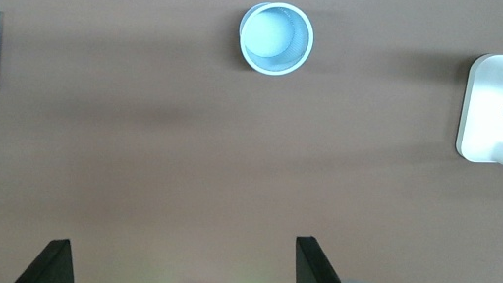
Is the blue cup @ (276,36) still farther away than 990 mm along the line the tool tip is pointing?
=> no
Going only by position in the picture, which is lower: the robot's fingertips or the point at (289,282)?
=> the point at (289,282)
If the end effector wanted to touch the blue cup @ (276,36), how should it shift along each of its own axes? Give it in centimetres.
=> right 11.2, then up 11.4, then forward 40.6
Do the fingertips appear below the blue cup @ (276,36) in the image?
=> yes
